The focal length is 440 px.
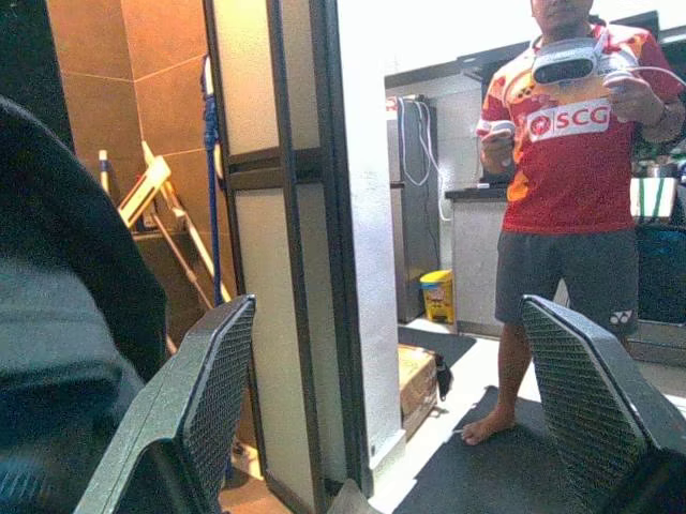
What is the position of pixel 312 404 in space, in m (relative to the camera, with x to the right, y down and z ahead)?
(-0.072, 0.358, 1.017)

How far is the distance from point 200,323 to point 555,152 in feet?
3.916

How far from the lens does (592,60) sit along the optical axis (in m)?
1.018

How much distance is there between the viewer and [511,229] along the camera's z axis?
4.063ft

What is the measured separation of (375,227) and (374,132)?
24.6 centimetres

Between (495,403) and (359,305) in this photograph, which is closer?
(359,305)

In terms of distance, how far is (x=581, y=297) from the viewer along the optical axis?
1.168 meters

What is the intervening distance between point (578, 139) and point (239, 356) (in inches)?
46.88

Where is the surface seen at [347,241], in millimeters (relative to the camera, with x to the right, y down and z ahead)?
(11, -21, 1067)

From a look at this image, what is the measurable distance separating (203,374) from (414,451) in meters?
1.423

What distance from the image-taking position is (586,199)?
1.105m

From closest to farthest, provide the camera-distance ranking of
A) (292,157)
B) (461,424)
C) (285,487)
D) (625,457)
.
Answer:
(625,457) → (292,157) → (285,487) → (461,424)

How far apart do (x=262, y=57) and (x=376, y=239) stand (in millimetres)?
516

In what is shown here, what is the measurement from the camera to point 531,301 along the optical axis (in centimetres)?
11.0

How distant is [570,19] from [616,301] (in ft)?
2.313

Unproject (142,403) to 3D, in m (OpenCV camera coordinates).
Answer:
(-0.033, 0.025, 0.071)

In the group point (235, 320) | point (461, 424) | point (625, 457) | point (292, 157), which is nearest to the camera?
point (625, 457)

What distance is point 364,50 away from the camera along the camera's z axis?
1088mm

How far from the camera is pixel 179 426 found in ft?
0.226

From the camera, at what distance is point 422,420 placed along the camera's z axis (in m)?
1.471

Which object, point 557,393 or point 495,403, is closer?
point 557,393

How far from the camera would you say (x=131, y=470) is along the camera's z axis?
62mm

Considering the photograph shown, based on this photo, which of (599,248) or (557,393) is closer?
(557,393)
